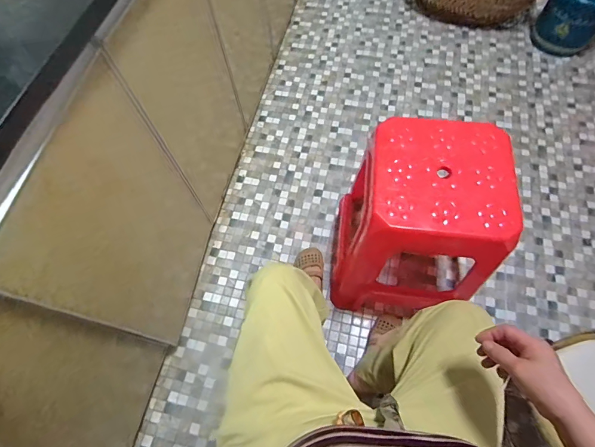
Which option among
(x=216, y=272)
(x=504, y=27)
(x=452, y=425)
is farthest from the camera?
(x=504, y=27)

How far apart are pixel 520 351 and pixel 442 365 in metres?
0.18

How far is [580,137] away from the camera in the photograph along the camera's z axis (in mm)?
1258

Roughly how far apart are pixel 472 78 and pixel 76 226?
151.9cm

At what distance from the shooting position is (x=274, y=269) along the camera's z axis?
673 millimetres

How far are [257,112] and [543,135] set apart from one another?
3.591ft

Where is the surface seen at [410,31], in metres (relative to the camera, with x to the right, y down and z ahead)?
(0.508, -0.864, 1.574)

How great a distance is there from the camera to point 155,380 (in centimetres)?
100.1

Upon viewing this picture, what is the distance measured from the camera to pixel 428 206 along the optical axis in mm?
703

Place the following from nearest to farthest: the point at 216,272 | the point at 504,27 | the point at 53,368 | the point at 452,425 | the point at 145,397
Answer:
the point at 452,425 < the point at 53,368 < the point at 145,397 < the point at 216,272 < the point at 504,27

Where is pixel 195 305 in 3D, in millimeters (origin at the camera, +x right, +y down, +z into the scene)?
(-322, 258, 1101)

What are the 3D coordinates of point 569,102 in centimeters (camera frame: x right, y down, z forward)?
(103.4, -46.1, 132.8)

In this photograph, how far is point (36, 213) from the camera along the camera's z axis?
0.48m

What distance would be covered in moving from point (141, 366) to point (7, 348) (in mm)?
484

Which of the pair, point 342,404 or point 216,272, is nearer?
point 342,404

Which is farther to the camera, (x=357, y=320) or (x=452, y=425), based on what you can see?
(x=357, y=320)

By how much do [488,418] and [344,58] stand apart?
1424mm

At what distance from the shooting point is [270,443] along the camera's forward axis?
512mm

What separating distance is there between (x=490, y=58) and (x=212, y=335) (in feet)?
5.07

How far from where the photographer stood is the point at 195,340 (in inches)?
41.67

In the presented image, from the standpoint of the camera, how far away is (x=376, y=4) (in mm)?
1651

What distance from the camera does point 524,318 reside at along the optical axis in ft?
3.34
